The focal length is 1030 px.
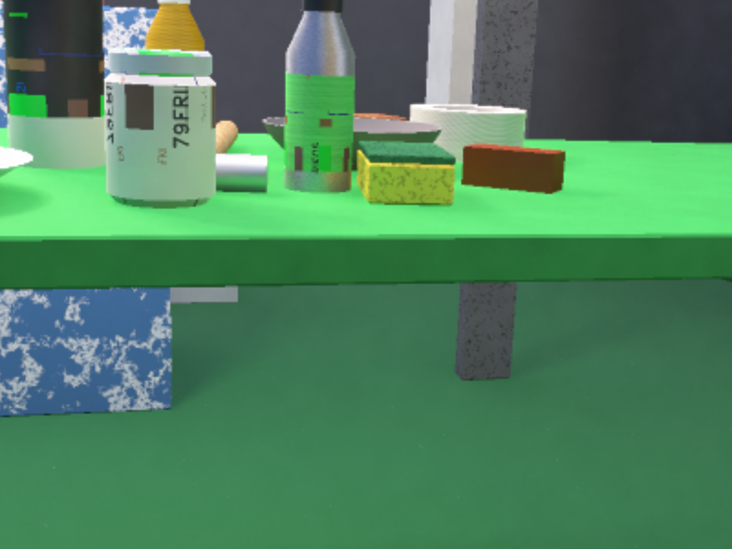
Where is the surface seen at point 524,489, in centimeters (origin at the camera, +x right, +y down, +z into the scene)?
(27.3, 37.1, 177.2)

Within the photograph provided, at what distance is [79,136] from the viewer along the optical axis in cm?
83.4

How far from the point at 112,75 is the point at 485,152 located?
0.303 m

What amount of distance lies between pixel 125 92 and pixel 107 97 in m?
0.021

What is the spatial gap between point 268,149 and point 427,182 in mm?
358

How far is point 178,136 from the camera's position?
2.148 ft

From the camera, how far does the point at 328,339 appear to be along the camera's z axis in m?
2.623

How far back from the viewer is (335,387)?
2.265m

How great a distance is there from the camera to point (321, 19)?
29.30 inches

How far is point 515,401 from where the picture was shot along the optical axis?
2213mm

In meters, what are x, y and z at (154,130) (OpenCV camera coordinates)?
(-0.131, -0.089, 0.650)

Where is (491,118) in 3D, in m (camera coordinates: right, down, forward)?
(0.120, -0.149, 0.988)

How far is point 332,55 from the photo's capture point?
74.1 centimetres

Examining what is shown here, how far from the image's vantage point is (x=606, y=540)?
1596mm

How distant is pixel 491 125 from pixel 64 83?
15.52 inches

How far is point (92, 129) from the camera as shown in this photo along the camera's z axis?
0.842 m
